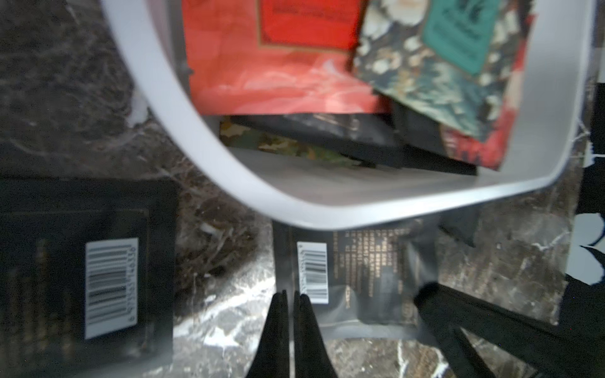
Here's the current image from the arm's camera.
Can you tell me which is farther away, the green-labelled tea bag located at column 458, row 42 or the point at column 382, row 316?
Between the green-labelled tea bag located at column 458, row 42 and the point at column 382, row 316, the more distant from the lens is the point at column 382, row 316.
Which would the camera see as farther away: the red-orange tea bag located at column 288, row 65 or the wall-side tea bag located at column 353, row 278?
Seen from the camera, of the red-orange tea bag located at column 288, row 65 and the wall-side tea bag located at column 353, row 278 the further one is the wall-side tea bag.
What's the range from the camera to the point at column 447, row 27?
In this image, the depth of the point at column 447, row 27 is roughly 8.0 centimetres.
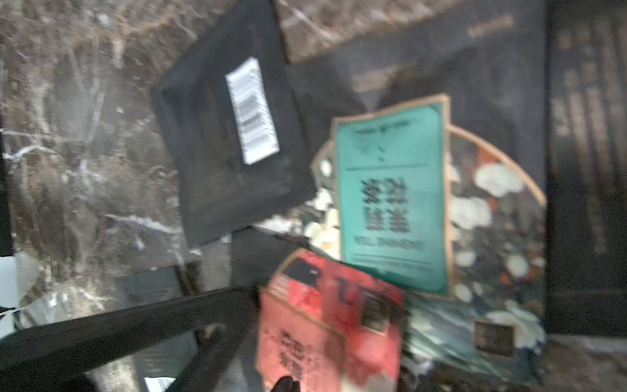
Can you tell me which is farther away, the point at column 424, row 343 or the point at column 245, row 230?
Between the point at column 424, row 343 and the point at column 245, row 230, the more distant from the lens is the point at column 245, row 230.
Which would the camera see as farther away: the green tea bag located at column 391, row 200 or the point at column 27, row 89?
Seen from the camera, of the green tea bag located at column 391, row 200 and the point at column 27, row 89 the further one is the point at column 27, row 89.
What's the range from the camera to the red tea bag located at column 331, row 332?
In this image, the depth of the red tea bag located at column 331, row 332 is roughly 10.8 centimetres.
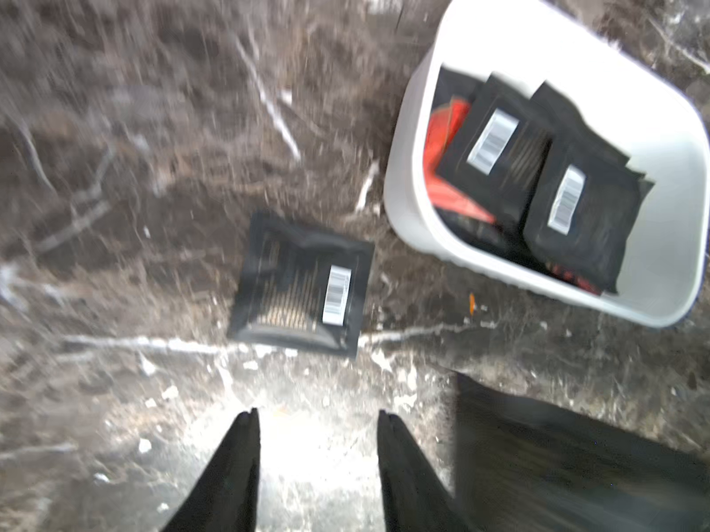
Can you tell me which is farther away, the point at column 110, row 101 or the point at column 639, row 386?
Between the point at column 110, row 101 and the point at column 639, row 386, the more distant from the lens is the point at column 639, row 386.
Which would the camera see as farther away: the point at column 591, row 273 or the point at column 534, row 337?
Seen from the camera, of the point at column 591, row 273 and the point at column 534, row 337 the further one is the point at column 534, row 337.
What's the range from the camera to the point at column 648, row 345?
In this image, the depth of the point at column 648, row 345 is roughly 32.3 centimetres.
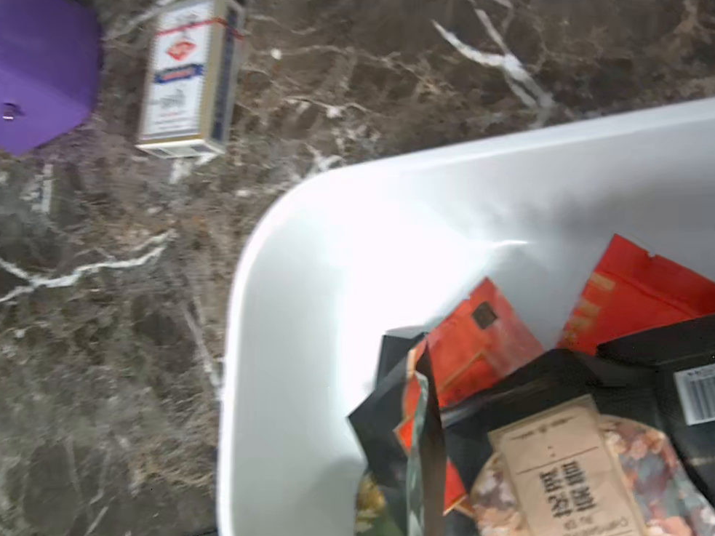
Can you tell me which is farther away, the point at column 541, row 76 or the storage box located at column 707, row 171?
Between the point at column 541, row 76 and the storage box located at column 707, row 171, the more distant from the lens is the point at column 541, row 76.
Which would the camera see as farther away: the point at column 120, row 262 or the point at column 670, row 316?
Seen from the camera, of the point at column 120, row 262 and the point at column 670, row 316 the further one is the point at column 120, row 262.
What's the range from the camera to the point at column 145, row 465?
In this image, the depth of the point at column 145, row 465 is roughly 31.2 centimetres.
